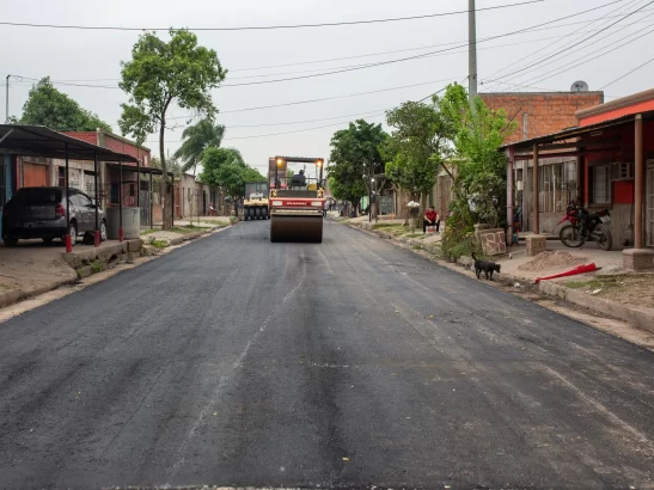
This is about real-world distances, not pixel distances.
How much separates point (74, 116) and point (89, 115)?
4.98m

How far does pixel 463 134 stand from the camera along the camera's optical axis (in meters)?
20.8

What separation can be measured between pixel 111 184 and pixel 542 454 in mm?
34225

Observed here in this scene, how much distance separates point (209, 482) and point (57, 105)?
56485 mm

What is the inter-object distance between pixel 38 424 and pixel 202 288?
7.49 m

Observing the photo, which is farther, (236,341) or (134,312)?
(134,312)

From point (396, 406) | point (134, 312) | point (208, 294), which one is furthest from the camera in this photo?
point (208, 294)

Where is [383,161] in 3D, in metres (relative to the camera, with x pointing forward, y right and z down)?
(54.78, 4.30, -6.38)

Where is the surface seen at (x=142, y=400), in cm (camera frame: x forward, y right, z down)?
(545, -143, 121)

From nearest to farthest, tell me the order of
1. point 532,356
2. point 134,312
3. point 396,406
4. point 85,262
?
point 396,406, point 532,356, point 134,312, point 85,262

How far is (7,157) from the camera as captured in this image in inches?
881

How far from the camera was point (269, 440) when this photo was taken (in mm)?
4584

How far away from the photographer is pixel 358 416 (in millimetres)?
5132

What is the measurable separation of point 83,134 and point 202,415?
30.8m

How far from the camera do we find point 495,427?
16.3 feet

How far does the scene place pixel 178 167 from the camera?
6449 centimetres

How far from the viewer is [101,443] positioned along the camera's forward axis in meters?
4.50

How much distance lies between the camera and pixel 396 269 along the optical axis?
1667 centimetres

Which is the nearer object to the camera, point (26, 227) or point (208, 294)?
point (208, 294)

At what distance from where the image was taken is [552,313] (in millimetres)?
10542

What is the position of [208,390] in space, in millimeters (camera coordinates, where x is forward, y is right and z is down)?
(5750, -967, 1186)

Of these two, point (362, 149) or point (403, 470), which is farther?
point (362, 149)

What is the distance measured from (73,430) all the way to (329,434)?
174 centimetres
